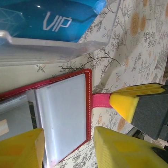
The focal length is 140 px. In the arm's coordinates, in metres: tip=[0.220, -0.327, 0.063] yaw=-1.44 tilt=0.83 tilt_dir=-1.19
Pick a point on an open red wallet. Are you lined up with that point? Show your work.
Open red wallet: at (62, 105)
Spot straight below the gripper: (39, 117)
Error right in the picture ~ 0.030 m
Error up in the picture ~ 0.000 m
Picture right, in the arm's axes = (cos(yaw), sin(yaw)) = (cos(-1.44), sin(-1.44)) = (0.130, -0.991)
Picture up, in the arm's axes = (-sin(yaw), cos(yaw)) = (0.991, 0.130)
Move = error right * picture right + error up * picture up = 0.030 * (0.130, -0.991) + 0.000 * (0.991, 0.130) = (0.004, -0.030) m
New position = tip + move = (0.220, -0.327) + (0.004, -0.030) = (0.224, -0.357) m
Distance to move = sqrt(0.004**2 + (-0.030)**2) = 0.030 m
Lined up (within 0.02 m)? 0.030 >= 0.02, so no
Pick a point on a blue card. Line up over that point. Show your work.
Blue card: at (41, 17)
Spot straight below the gripper: (39, 117)
Error right in the picture ~ -0.007 m
Error up in the picture ~ 0.074 m
Picture right, in the arm's axes = (cos(yaw), sin(yaw)) = (cos(-1.44), sin(-1.44)) = (0.130, -0.991)
Picture up, in the arm's axes = (-sin(yaw), cos(yaw)) = (0.991, 0.130)
Move = error right * picture right + error up * picture up = -0.007 * (0.130, -0.991) + 0.074 * (0.991, 0.130) = (0.072, 0.017) m
New position = tip + move = (0.220, -0.327) + (0.072, 0.017) = (0.292, -0.310) m
Distance to move = sqrt(0.072**2 + 0.017**2) = 0.074 m
Lined up to begin with (within 0.02 m)? 0.074 >= 0.02, so no
